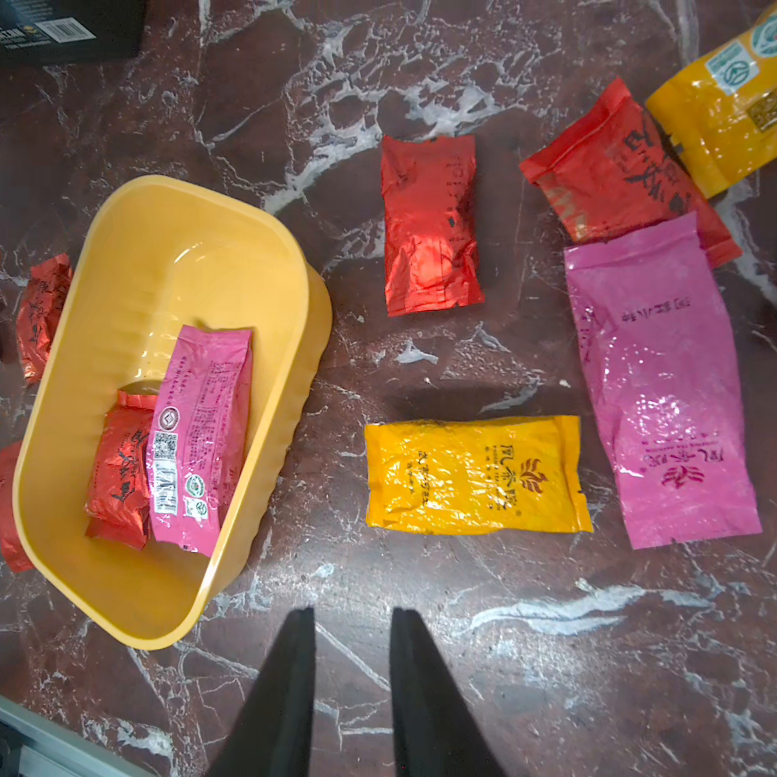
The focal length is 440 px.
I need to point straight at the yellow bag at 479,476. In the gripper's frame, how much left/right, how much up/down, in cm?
6.4 centimetres right, 5.1 centimetres down.
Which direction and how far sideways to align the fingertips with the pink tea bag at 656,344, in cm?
13.4 centimetres right.
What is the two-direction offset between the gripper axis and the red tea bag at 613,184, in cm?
12.4 centimetres right, 7.3 centimetres up.
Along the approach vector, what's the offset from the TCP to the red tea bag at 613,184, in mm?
163 millimetres.
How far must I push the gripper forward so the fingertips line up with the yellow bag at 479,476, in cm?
11.6 centimetres.
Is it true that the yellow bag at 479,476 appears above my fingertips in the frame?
Yes.
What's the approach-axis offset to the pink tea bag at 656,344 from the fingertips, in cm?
11.7 centimetres.
